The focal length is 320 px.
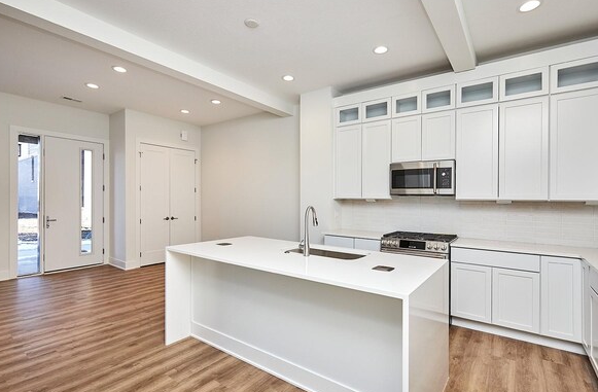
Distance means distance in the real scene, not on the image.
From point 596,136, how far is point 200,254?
11.4 ft

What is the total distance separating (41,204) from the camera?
17.0 ft

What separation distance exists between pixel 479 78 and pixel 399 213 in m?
1.75

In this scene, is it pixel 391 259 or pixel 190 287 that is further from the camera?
pixel 190 287

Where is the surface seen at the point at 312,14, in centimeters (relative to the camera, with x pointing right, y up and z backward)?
(11, 149, -265)

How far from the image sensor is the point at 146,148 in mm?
5855

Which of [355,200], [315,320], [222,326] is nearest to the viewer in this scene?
[315,320]

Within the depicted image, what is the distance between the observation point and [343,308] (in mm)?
2017

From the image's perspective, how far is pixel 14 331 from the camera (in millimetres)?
3078

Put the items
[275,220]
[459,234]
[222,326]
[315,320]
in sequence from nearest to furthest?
[315,320] → [222,326] → [459,234] → [275,220]

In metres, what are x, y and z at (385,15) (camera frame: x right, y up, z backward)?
(0.71, 1.48, -2.65)

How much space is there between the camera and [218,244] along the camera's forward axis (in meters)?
2.95

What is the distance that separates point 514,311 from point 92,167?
6.58 metres

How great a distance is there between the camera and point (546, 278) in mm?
2696

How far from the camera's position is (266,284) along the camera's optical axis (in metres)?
2.44

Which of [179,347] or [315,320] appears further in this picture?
[179,347]

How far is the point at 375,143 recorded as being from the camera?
157 inches

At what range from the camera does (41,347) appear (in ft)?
9.09

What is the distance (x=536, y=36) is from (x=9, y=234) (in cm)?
715

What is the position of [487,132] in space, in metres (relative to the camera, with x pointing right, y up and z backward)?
(1.92, 0.65, -3.24)

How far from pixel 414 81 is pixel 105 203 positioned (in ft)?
18.4

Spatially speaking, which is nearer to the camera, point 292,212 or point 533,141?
point 533,141

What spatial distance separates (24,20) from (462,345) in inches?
174
